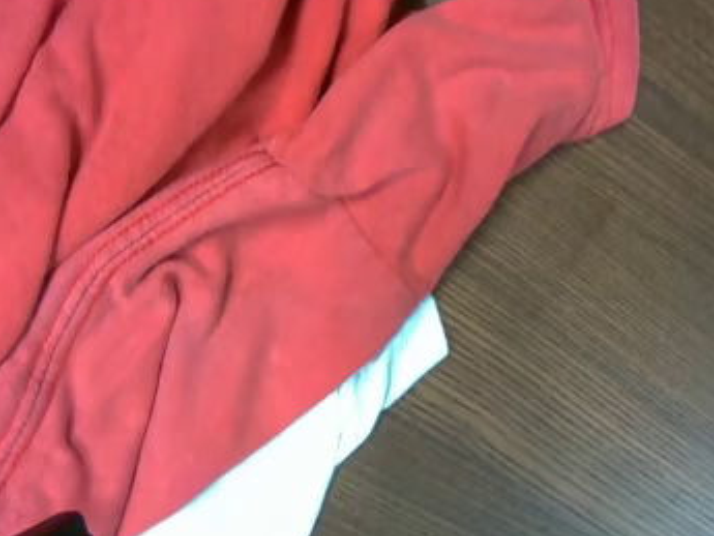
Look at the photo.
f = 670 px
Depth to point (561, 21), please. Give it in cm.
Roughly 21.4cm.
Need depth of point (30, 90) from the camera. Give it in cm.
Roughly 18.2cm.
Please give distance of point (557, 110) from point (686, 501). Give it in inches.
Roughly 6.1in.
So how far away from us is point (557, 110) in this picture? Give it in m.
Roughly 0.211m.
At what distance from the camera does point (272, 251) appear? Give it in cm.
Roughly 20.5cm.
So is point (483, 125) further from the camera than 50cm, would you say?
No.
